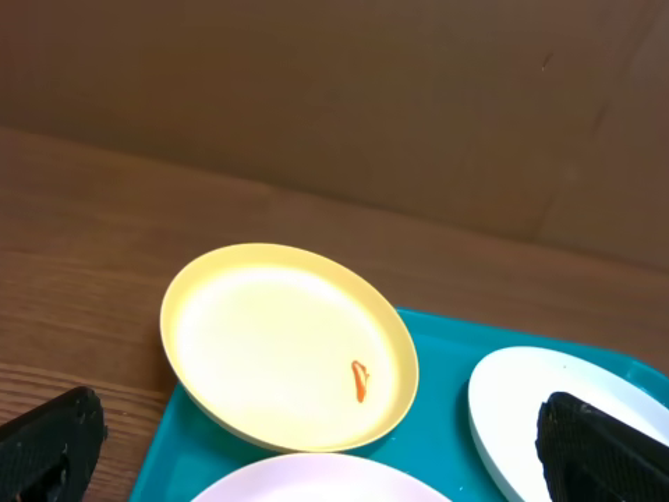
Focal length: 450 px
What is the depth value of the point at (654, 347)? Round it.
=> 0.49 m
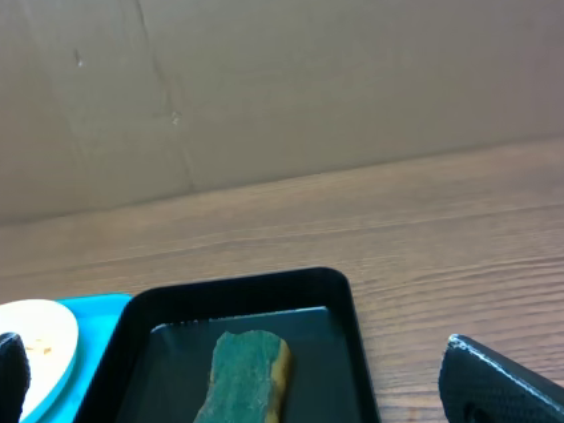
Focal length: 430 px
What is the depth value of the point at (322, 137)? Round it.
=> 0.61 m
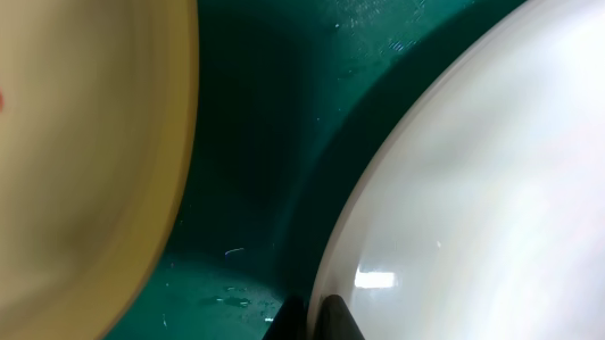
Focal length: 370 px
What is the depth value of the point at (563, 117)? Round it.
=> 0.09 m
